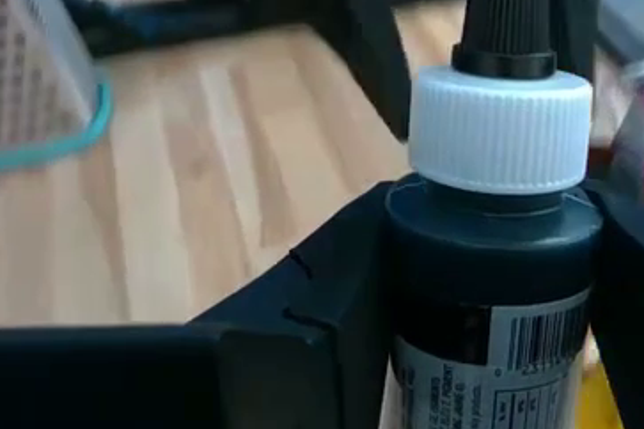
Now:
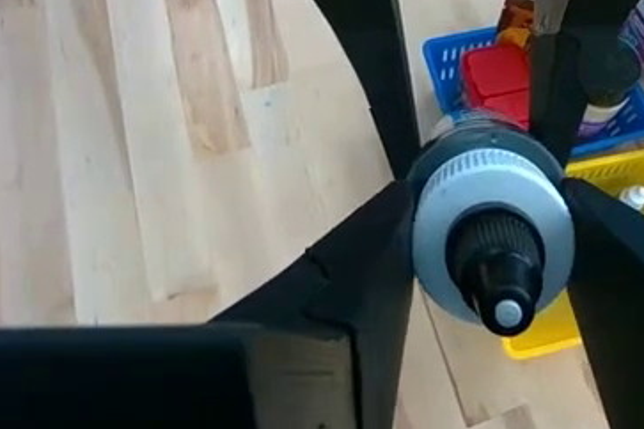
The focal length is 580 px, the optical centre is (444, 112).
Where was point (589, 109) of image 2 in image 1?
hidden
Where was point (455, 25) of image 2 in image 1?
hidden
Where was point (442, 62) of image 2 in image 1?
hidden
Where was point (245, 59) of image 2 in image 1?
[253, 218]
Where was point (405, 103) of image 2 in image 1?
moved
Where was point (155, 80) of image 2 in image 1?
[161, 244]
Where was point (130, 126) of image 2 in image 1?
[133, 292]
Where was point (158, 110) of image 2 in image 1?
[164, 274]
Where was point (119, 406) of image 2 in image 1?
on the gripper
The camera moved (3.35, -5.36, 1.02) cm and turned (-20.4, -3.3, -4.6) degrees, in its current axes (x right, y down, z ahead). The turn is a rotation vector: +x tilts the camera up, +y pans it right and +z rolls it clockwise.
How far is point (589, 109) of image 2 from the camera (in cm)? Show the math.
Same point in image 1: hidden, so can't triangulate
Depth by eye ≈ 38.7 cm
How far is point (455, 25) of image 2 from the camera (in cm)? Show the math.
Same point in image 1: hidden, so can't triangulate
Depth by eye ≈ 51.2 cm
